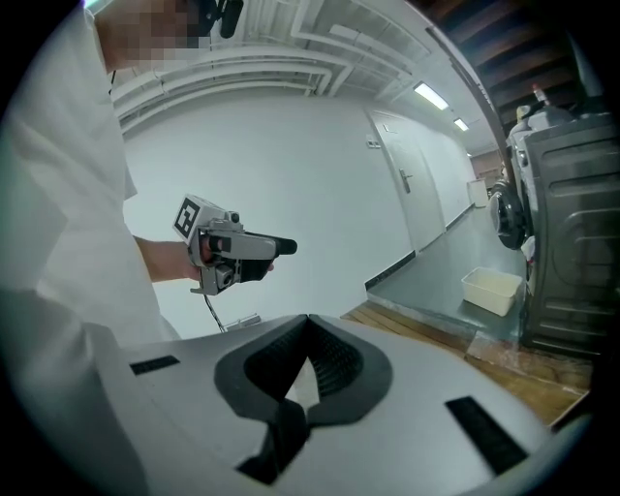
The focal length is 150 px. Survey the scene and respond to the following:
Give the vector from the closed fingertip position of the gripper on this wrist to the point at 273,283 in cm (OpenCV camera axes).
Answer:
(-28.6, 25.0, 99.7)

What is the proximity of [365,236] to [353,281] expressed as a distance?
461mm

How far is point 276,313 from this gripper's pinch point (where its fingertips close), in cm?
114.9

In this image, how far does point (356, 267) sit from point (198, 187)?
154.4cm

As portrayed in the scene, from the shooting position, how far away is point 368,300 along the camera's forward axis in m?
1.377

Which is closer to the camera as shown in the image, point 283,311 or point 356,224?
point 283,311

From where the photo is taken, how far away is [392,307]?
3.567ft

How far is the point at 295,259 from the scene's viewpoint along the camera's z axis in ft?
3.834

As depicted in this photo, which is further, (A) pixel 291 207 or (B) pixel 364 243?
(B) pixel 364 243

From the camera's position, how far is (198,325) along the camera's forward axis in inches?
35.78

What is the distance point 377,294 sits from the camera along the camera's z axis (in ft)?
4.153

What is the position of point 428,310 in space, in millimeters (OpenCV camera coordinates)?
(826, 462, 808)

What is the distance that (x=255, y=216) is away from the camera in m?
1.067

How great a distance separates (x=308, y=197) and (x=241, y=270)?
108.5 cm

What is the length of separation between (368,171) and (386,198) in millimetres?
361

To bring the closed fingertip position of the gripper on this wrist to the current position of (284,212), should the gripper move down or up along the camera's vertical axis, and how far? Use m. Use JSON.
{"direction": "up", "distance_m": 0.312}

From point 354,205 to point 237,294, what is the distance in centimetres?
128.9

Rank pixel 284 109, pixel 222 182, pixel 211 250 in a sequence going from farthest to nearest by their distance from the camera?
1. pixel 284 109
2. pixel 222 182
3. pixel 211 250

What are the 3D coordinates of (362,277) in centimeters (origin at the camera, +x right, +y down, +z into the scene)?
(51.8, 32.8, 139.2)

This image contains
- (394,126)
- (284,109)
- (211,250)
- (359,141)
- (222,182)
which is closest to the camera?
(211,250)

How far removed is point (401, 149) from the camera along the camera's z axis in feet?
5.645

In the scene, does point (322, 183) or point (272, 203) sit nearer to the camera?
point (272, 203)

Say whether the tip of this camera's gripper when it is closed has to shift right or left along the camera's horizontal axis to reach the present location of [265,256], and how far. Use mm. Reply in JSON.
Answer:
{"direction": "left", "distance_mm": 46}

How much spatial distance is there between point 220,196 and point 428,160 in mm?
3252

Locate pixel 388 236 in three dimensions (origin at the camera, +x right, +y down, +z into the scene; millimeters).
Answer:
(882, -90, 1533)

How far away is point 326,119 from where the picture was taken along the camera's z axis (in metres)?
1.307

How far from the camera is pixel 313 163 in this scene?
4.071 feet
